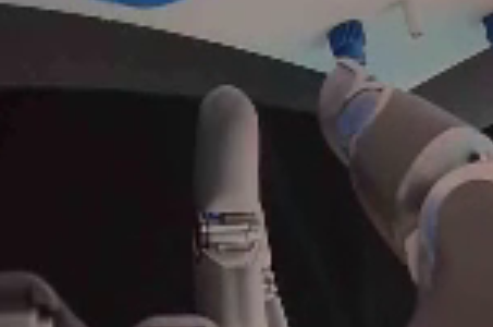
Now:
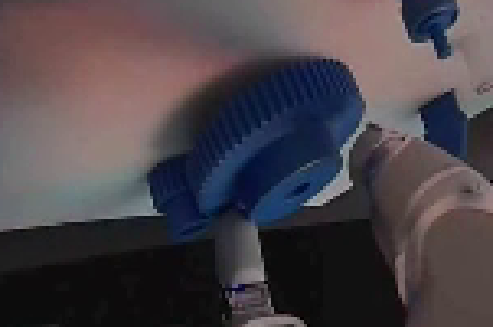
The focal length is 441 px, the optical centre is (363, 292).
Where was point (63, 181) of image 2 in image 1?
[290, 15]
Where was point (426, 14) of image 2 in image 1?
out of view
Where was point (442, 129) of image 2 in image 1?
out of view
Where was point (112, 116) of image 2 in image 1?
out of view
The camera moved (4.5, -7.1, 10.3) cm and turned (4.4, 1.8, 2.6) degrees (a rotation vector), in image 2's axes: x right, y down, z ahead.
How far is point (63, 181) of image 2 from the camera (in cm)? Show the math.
In image 1: (290, 15)
Lens distortion: too large to triangulate
Depth ≈ 12.0 cm
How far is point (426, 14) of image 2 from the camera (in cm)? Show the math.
In image 1: out of view, so can't triangulate
Depth ≈ 9.7 cm
